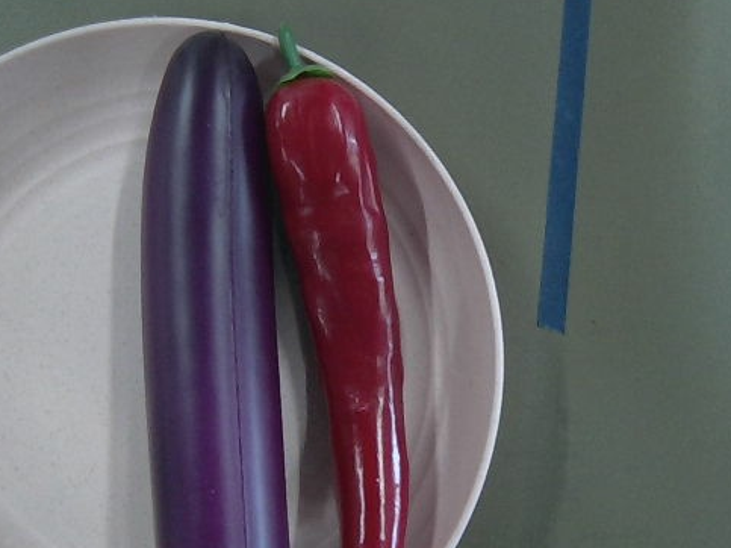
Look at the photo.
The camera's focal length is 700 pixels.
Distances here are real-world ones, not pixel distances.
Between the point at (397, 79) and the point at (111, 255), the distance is 12.5 cm.
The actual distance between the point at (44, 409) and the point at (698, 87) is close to 26.9 cm.
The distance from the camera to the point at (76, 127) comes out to 26.5 cm.
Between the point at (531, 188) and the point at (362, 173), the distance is 7.2 cm.
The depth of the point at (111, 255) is 26.3 cm.
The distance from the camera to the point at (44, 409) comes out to 25.5 cm.
